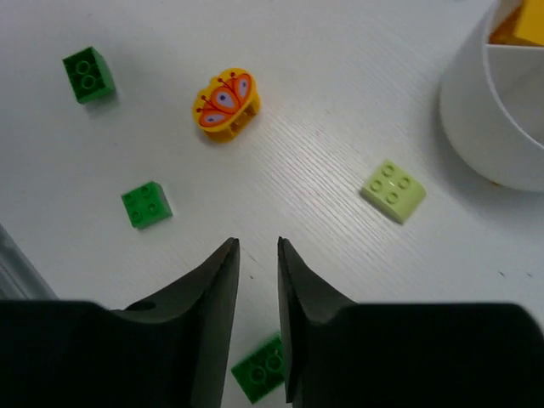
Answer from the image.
(1) In the camera's view, shifting the gripper which way, right or left, would narrow the sideways gap to the pale green brick seen at column 393, row 191?
[A] left [B] right
Solution: B
(2) If the butterfly brick seen at column 226, row 104 slid into the pale green brick seen at column 393, row 191, which way would the pale green brick seen at column 393, row 191 get knocked from the camera's view, left or right?
[A] left [B] right
Solution: B
